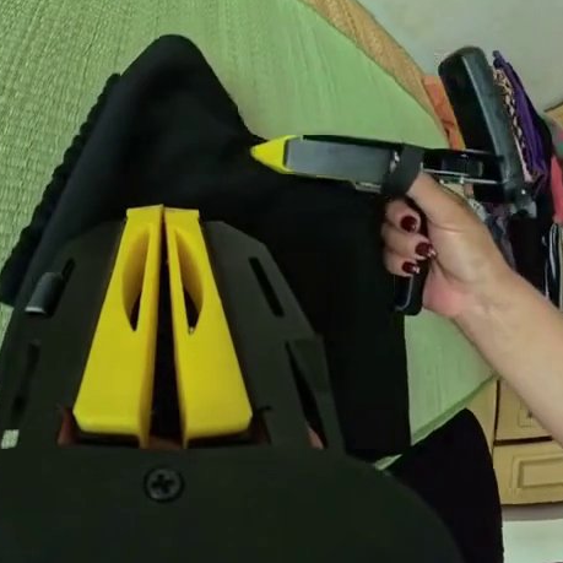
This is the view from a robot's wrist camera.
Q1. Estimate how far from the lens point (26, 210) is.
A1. 24.5 cm

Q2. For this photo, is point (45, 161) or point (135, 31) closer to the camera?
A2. point (45, 161)

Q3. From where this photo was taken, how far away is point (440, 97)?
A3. 152.4 cm

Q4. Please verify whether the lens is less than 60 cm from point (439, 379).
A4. no

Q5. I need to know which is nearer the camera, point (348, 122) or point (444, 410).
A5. point (348, 122)

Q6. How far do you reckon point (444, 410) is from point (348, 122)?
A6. 76.2 cm

